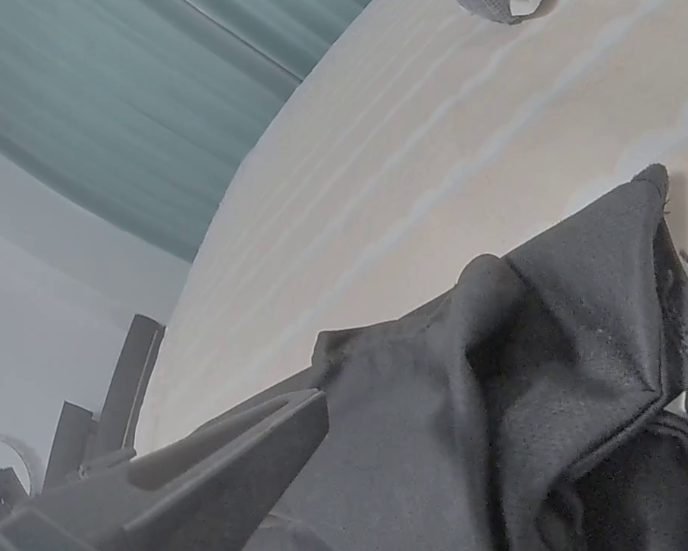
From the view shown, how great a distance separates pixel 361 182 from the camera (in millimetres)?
329

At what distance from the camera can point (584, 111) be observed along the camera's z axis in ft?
0.450

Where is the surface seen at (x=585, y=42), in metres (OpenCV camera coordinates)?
(0.116, -0.118, 0.151)

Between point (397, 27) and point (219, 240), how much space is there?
686 mm

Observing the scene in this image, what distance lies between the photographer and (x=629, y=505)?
0.072 meters

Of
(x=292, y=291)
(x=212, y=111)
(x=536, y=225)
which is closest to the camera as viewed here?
(x=536, y=225)

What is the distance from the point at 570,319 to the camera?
0.324 ft

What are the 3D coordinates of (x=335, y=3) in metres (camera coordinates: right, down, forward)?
(-0.102, -1.036, 1.361)

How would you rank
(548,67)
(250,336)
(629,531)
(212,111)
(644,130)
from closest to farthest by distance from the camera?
(629,531) < (644,130) < (548,67) < (250,336) < (212,111)

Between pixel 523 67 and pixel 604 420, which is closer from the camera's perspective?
pixel 604 420

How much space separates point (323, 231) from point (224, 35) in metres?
1.592

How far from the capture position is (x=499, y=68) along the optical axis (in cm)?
21.3

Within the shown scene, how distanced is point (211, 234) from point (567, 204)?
123.6cm

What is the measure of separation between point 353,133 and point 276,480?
0.383 metres

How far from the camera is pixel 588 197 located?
123 millimetres

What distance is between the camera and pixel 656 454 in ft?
0.234

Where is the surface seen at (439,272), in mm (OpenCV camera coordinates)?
(45, -1, 188)

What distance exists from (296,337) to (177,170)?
2140mm

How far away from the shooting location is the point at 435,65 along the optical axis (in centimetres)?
30.5

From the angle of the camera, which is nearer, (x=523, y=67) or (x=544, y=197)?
(x=544, y=197)

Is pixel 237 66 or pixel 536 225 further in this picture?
pixel 237 66

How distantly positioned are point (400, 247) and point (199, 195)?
2.291 m

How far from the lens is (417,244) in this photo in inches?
8.48
